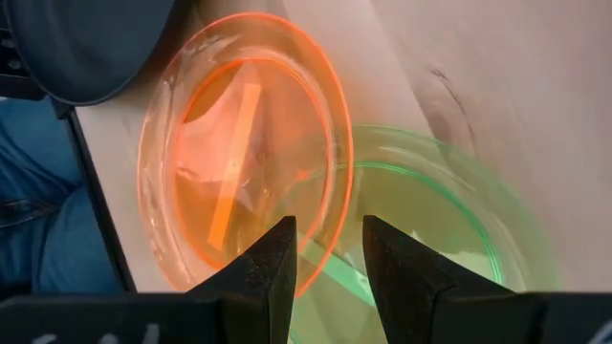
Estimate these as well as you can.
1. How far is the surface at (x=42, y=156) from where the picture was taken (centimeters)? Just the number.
45.3
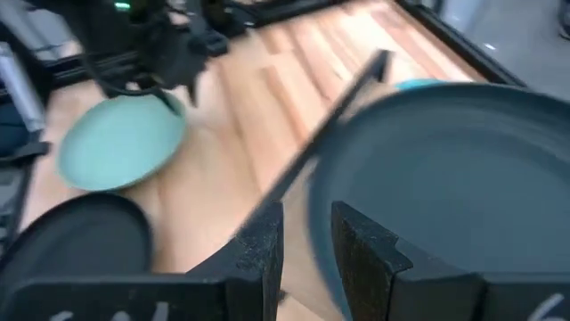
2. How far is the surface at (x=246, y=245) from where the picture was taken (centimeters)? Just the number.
7.0
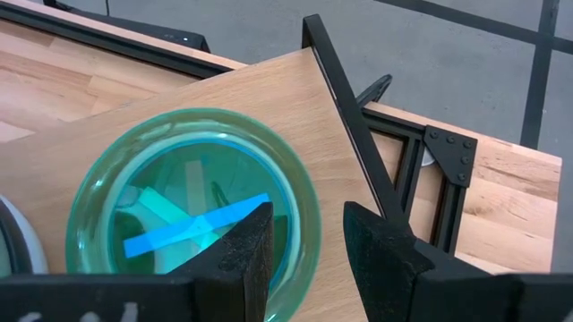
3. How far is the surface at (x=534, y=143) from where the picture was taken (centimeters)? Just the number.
122.4
